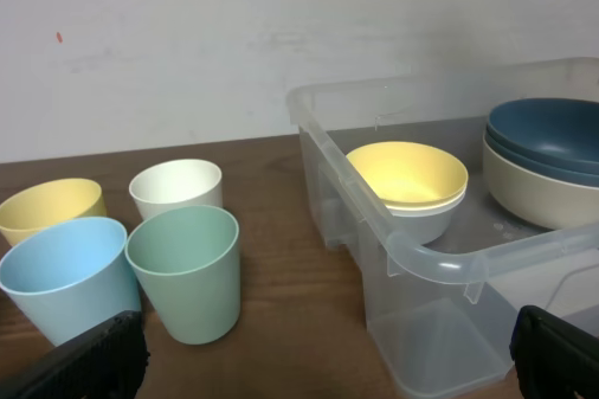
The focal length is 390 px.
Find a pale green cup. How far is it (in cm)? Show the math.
Pixel: (182, 245)
Edge pixels: (181, 209), (185, 342)
Size in pixels = √((185 - 181)² + (342 - 209)²) = 133 px
True size ≈ 10.0 cm
Depth = focal length · true size / size in pixels = 390 · 10.0 / 133 = 29.3 cm
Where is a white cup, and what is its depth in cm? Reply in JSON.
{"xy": [180, 184], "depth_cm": 36.6}
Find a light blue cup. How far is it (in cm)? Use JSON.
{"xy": [83, 262], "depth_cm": 29.4}
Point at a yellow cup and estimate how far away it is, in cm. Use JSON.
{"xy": [56, 201], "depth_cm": 33.6}
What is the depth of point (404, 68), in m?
0.59
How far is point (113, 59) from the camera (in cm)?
52.1
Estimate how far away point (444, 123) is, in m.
0.43
